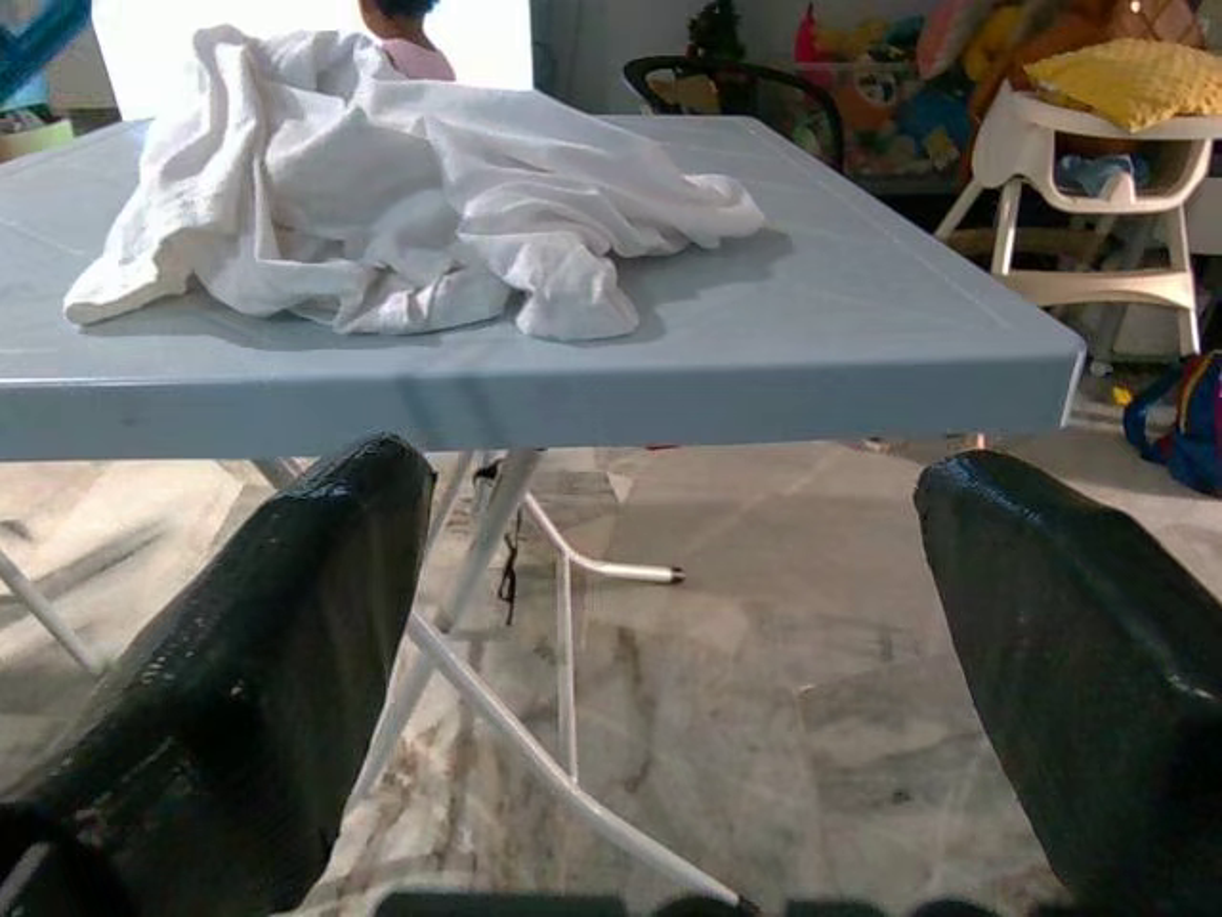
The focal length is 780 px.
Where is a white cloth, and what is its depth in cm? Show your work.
Pixel: (333, 190)
Edge pixels: (142, 175), (747, 194)
Apparent span = √((747 - 142)² + (194 - 175)²) = 605 px
Physical span ≈ 34.1 cm
Depth = focal length · physical span / apparent span = 780 · 34.1 / 605 = 44.0 cm
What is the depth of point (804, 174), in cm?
71.8
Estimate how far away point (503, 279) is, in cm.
39.2
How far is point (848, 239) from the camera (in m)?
0.53
